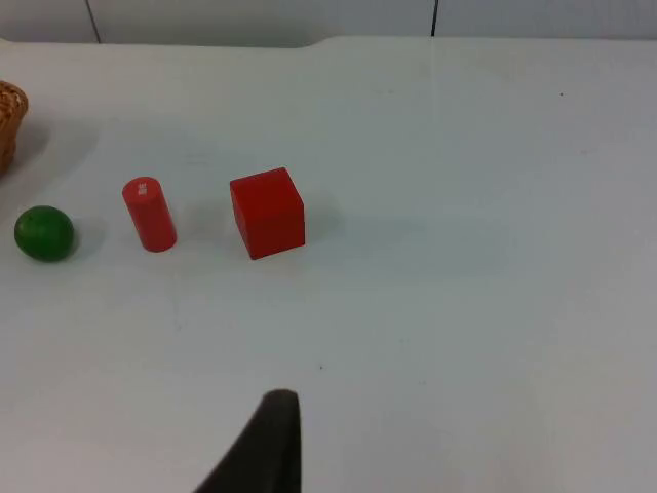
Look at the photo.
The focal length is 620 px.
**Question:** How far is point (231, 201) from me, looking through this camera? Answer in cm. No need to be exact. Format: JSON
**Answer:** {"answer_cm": 56}

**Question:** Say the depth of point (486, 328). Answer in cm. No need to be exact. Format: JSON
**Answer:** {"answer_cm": 47}

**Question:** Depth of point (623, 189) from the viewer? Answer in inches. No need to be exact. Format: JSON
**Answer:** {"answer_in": 22}

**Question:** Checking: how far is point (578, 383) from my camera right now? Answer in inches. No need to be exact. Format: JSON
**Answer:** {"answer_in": 17}

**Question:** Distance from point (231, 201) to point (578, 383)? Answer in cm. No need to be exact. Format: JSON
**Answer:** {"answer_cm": 32}

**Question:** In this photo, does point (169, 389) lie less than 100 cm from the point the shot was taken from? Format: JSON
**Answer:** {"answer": true}

